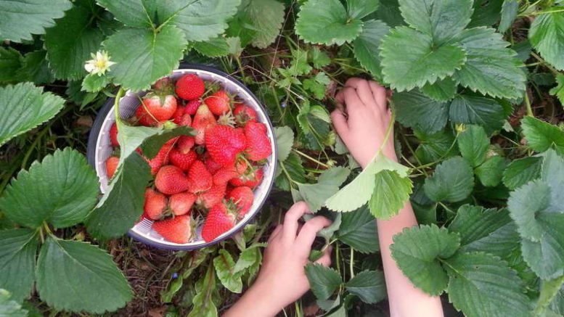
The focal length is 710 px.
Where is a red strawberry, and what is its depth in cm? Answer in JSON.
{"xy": [156, 109], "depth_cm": 74.4}
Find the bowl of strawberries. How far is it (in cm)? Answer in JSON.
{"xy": [195, 161], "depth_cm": 77.4}
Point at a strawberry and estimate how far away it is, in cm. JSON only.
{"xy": [224, 143], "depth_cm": 74.8}
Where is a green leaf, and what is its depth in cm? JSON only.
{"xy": [80, 278], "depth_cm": 66.5}
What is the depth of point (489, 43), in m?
0.734
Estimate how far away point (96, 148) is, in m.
0.745
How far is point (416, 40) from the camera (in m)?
0.721
